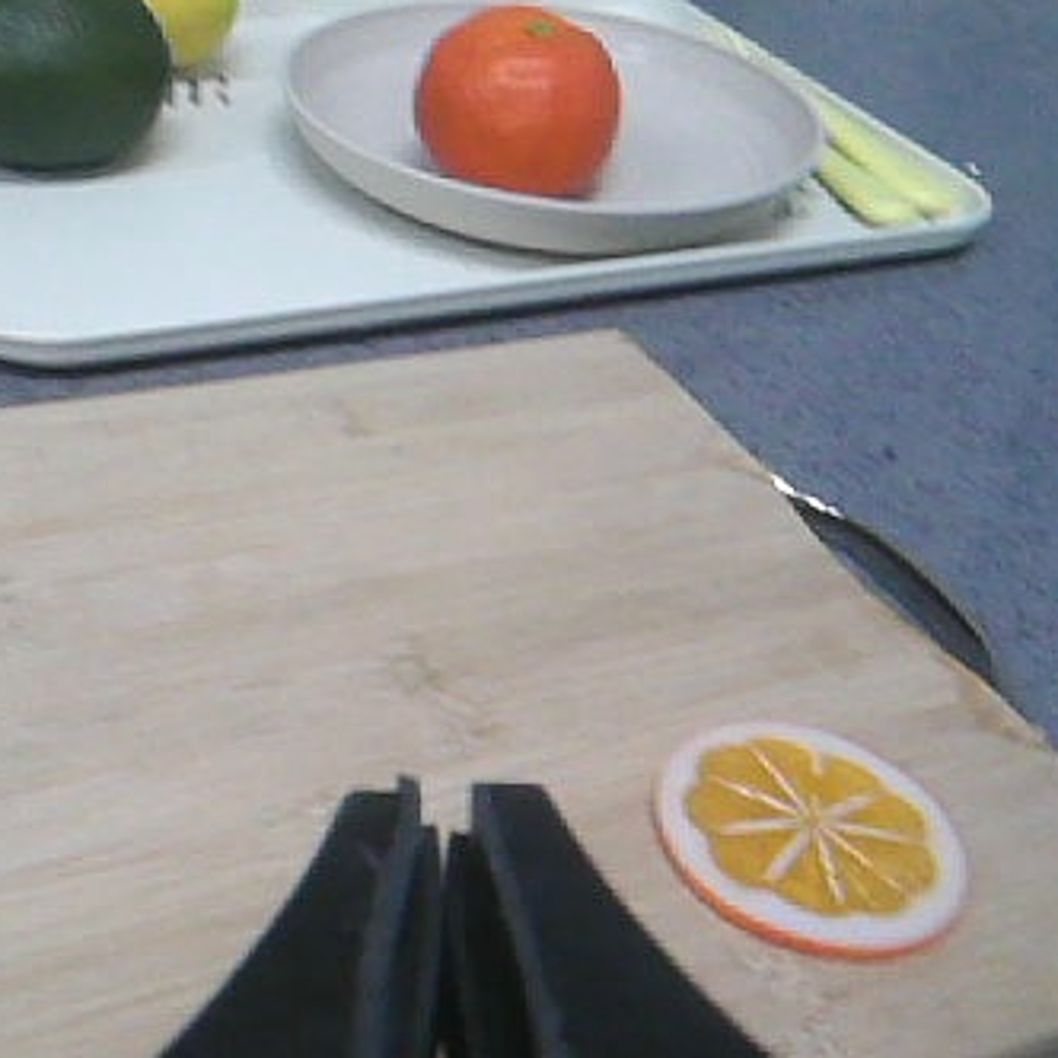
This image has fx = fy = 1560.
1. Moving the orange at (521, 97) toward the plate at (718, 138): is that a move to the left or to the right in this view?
right
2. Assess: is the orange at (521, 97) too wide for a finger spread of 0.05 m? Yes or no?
yes
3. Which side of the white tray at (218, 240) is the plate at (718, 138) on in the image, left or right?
right
